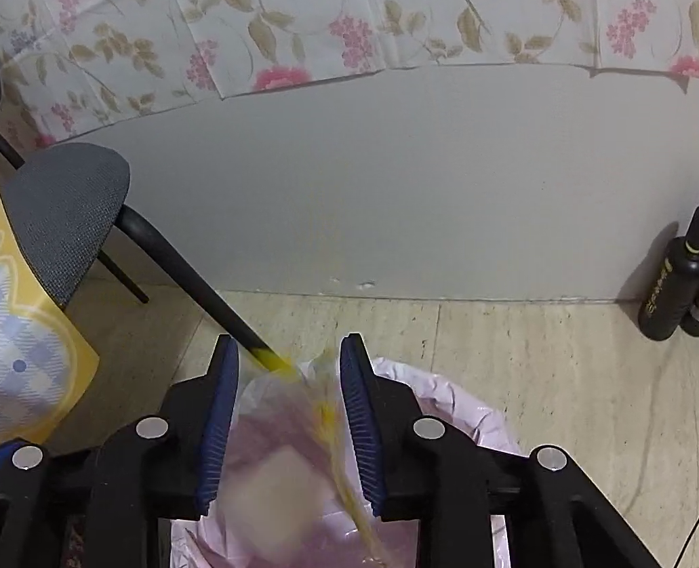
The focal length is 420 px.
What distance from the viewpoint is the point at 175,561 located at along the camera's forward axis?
0.257 metres

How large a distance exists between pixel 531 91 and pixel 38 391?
0.530 meters

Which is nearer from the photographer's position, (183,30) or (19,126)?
(183,30)

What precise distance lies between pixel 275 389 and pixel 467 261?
377 mm

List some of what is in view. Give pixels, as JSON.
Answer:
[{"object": "yellow wrapper", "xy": [328, 414]}, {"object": "pink bag", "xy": [470, 421]}]

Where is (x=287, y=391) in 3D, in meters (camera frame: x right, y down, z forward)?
(-0.053, 0.096, 0.359)

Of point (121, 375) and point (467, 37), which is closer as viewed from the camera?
point (467, 37)

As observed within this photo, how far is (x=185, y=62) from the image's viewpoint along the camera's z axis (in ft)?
1.428

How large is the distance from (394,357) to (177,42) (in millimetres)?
557

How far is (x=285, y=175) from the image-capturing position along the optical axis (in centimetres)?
55.8

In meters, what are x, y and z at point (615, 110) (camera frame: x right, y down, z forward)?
(0.313, -0.183, 0.376)

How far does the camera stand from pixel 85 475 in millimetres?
65

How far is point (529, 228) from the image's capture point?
1.777 ft

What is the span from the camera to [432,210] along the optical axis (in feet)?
1.818

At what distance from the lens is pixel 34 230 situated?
0.828 feet

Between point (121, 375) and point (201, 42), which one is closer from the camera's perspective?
point (201, 42)

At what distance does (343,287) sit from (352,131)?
0.318 meters

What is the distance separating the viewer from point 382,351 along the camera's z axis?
68.0cm
